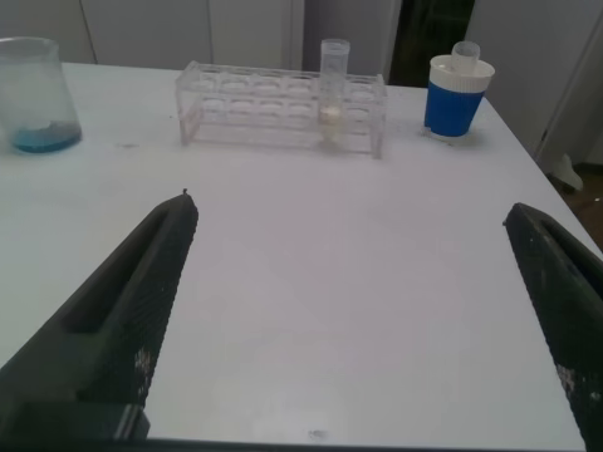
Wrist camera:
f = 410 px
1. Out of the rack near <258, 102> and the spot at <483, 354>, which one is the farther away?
The rack near <258, 102>.
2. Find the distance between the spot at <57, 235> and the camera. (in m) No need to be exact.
0.36 m.
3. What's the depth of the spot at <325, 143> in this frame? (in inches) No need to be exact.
20 in.
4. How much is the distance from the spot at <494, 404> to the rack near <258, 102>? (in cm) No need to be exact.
41 cm.
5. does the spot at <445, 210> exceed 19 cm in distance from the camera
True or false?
True.
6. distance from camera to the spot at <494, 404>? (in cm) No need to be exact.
26 cm.
